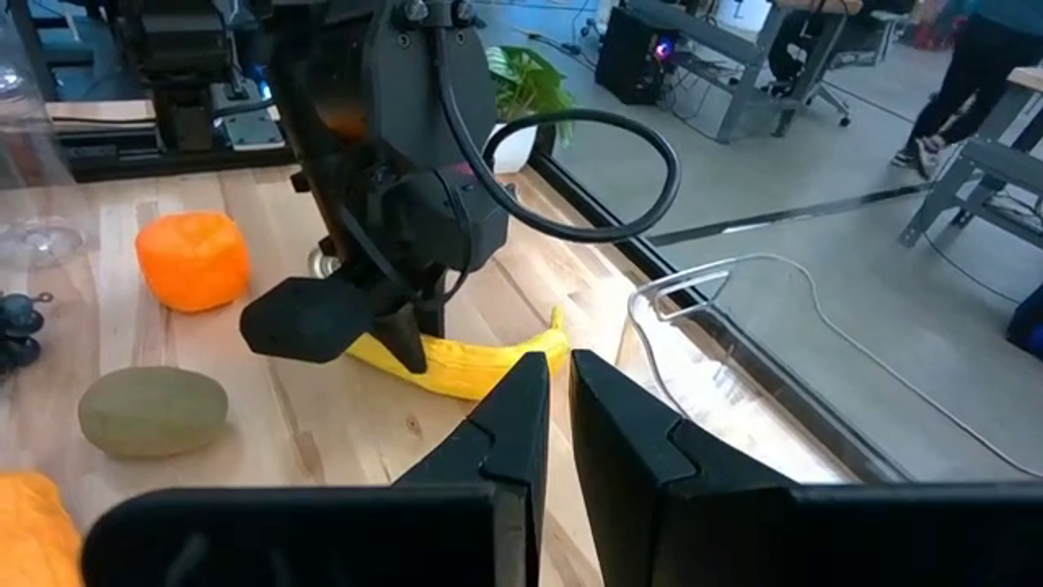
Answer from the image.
Width of the green fruit please. Report lengths in cm.
Answer: ~4.9 cm
Work out how far the green fruit located at x=154, y=408 is from the banana located at x=468, y=367. Report lengths in cm.
Answer: ~18.1 cm
Which one is closer to the lens, the banana or the green fruit, in this image?
Answer: the green fruit
